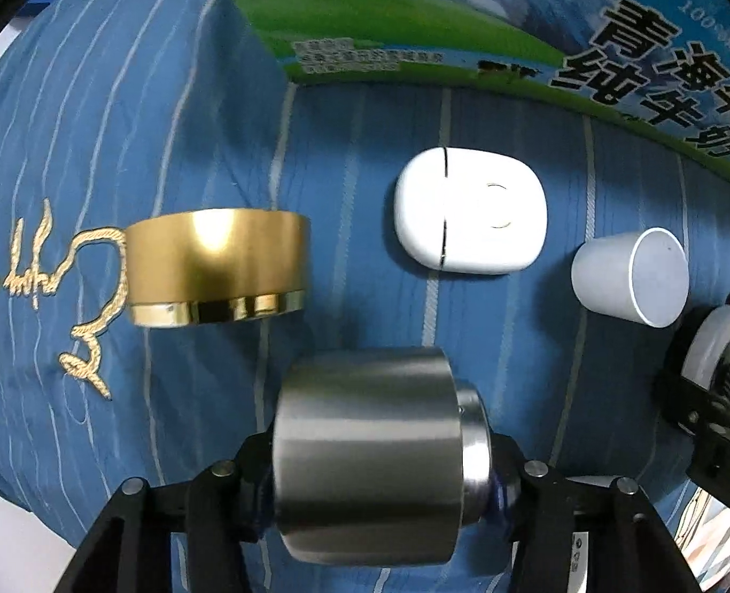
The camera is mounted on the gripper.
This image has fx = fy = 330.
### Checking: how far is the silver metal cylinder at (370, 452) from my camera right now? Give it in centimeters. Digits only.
7.0

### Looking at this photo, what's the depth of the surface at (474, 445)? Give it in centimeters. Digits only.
8.1

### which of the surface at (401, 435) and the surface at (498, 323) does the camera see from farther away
surface at (498, 323)

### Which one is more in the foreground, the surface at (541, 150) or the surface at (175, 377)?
surface at (541, 150)

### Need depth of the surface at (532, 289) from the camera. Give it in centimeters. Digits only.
13.1

